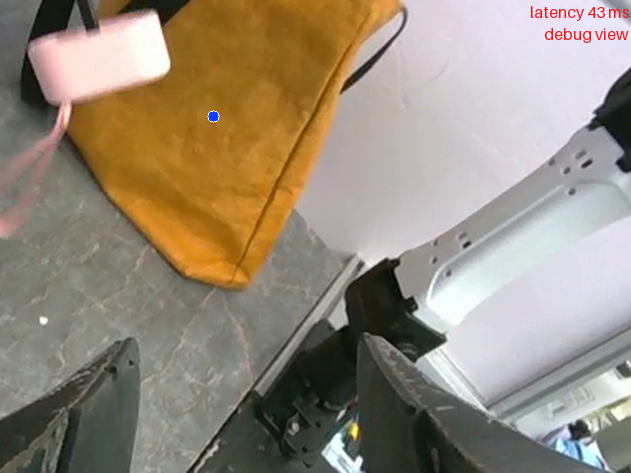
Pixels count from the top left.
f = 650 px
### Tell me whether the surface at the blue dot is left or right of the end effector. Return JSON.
{"result": "left"}

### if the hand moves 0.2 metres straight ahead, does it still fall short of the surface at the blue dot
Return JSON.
{"result": true}

